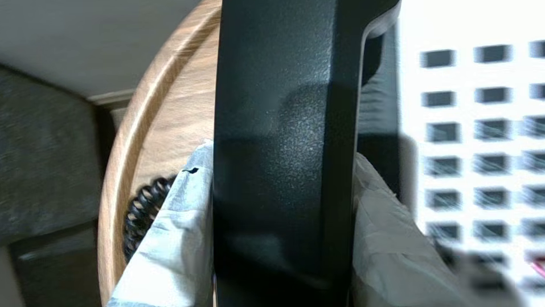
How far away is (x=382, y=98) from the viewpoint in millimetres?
175

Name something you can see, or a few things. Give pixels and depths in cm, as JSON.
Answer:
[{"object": "phone handset", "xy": [284, 135], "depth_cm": 10.4}]

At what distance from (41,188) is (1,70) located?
17.9cm

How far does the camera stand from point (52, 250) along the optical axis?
1.903 feet

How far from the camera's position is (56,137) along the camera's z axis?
0.595 meters

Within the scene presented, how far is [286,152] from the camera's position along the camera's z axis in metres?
0.104

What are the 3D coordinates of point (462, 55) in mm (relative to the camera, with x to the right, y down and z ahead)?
(83, -43, 171)

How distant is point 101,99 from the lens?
776 mm

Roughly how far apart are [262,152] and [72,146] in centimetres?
63.9

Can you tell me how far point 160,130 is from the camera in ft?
0.757

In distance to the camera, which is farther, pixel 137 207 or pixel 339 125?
pixel 137 207

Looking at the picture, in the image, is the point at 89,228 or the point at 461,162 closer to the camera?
the point at 461,162

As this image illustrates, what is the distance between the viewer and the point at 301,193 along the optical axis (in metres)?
0.101

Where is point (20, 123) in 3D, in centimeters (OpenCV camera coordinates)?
(-37.4, -4.5, 51.5)

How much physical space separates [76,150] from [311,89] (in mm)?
657

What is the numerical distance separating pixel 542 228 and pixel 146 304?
17.9cm

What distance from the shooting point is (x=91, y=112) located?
0.718 m

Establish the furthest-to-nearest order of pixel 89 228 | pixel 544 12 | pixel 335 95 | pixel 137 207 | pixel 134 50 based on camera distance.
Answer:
pixel 89 228 > pixel 134 50 > pixel 137 207 > pixel 544 12 > pixel 335 95
